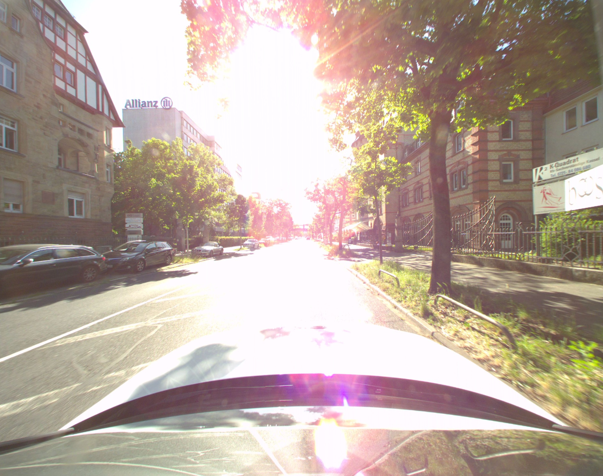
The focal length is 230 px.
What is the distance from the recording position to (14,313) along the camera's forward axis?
4.91m

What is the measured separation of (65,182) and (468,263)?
25.3 m

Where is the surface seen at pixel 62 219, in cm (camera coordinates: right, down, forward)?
(-1692, -120, 1569)

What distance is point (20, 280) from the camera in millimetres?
6727

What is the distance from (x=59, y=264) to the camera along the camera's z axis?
25.2 feet

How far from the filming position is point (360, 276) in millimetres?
8250

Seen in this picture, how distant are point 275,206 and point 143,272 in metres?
64.3

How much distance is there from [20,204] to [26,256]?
12026mm

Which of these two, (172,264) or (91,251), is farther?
(172,264)

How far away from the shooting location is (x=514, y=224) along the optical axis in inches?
673

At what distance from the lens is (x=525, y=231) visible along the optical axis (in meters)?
16.7

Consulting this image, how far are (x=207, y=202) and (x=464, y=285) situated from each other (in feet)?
54.4

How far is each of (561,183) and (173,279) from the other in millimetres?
14076

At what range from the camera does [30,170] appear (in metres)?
14.0

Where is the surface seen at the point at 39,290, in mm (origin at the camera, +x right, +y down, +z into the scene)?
(-8427, 1686, 7155)

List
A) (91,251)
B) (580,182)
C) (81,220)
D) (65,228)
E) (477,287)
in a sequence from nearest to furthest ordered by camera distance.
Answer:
(477,287)
(580,182)
(91,251)
(65,228)
(81,220)

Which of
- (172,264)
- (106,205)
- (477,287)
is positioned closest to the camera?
(477,287)

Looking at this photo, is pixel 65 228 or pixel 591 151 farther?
pixel 65 228

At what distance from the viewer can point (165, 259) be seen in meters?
13.7

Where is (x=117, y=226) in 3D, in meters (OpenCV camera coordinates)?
(-30.01, -1.67, 36.00)

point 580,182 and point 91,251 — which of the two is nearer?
point 580,182

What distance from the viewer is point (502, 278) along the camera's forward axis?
6642mm

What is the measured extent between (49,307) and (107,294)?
1.26 meters
